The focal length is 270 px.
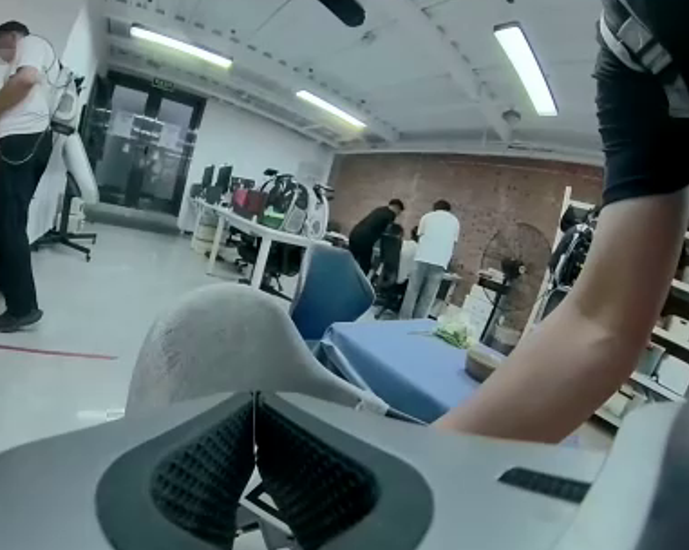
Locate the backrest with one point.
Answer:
(219, 342)

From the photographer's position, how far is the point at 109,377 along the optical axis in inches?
36.61

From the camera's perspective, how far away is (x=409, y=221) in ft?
15.92

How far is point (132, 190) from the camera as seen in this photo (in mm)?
3782

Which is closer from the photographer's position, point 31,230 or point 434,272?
point 31,230

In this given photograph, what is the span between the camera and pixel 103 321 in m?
1.26

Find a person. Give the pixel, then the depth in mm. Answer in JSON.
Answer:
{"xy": [17, 170], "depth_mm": 604}

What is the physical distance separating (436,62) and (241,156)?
3611 millimetres

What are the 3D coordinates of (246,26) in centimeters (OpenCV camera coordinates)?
(-94.0, -299.9, 238.9)

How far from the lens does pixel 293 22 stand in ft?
7.67

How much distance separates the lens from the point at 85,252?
1840 mm

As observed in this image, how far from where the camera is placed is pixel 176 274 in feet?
8.26

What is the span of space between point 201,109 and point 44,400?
5.12 m

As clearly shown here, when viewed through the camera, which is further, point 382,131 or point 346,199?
point 346,199

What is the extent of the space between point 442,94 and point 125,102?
5.18 meters

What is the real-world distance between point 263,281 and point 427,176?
354.6cm

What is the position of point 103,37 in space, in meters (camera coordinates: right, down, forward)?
(-2.905, -3.248, 1.883)

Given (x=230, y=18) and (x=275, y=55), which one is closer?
(x=230, y=18)

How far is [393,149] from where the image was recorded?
5.00m
